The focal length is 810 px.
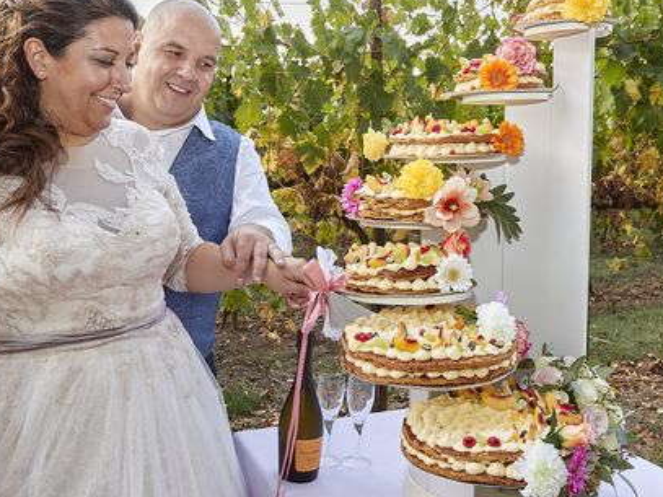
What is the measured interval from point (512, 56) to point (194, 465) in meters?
1.48

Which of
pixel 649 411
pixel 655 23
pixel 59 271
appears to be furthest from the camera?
pixel 649 411

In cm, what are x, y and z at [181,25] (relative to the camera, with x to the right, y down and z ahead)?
(-45, -67, 247)

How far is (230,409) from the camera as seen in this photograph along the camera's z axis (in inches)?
236

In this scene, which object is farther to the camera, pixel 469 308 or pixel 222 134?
pixel 222 134

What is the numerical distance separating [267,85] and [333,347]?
4.25 meters

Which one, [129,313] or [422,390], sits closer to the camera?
[129,313]

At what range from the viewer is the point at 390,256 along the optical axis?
2.15 metres

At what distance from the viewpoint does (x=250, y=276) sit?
7.05ft

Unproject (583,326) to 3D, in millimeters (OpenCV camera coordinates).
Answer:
(800, 248, 2549)

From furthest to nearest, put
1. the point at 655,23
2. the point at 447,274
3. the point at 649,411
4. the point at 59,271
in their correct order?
1. the point at 649,411
2. the point at 655,23
3. the point at 447,274
4. the point at 59,271

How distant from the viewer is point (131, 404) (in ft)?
6.06

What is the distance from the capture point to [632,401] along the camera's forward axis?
249 inches

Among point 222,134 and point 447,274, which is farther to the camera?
point 222,134

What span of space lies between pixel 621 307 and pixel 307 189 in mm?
6175

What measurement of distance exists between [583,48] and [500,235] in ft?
2.05

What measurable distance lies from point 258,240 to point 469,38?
3207mm

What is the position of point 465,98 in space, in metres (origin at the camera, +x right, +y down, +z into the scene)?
(0.40, -0.45, 2.43)

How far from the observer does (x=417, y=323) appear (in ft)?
7.10

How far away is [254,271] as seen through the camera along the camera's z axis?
2.09 m

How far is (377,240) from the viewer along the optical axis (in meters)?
4.65

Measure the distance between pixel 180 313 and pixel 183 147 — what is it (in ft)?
1.80

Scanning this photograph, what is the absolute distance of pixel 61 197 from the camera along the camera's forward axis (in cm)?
176
